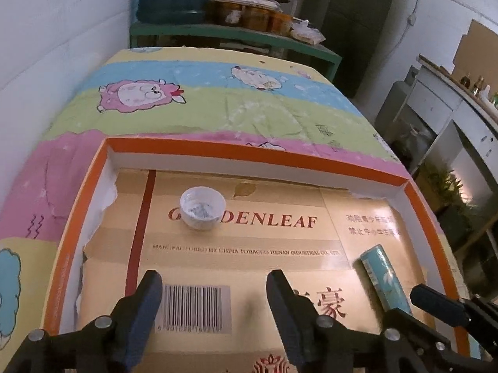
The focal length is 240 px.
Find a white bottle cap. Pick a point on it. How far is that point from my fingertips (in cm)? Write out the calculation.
Where the fingertips would meet: pixel (214, 274), depth ≈ 13.1 cm
White bottle cap: pixel (201, 208), depth ≈ 15.9 cm
Forward = object depth - fingertip depth = 15.9 - 13.1 = 2.8 cm
Right of the fingertips ≈ -0.9 cm
Down from the fingertips ≈ -3.7 cm
Distance = √(forward² + right² + down²) = √(2.8² + (-0.9)² + (-3.7)²) = 4.7 cm
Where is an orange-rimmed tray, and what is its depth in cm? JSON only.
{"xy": [250, 152], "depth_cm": 18.0}
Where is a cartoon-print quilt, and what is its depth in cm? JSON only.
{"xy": [180, 113], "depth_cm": 25.5}
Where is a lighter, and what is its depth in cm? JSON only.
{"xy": [384, 279], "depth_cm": 13.9}
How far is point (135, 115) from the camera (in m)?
0.243
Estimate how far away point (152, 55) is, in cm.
39.8
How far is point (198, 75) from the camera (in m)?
0.336
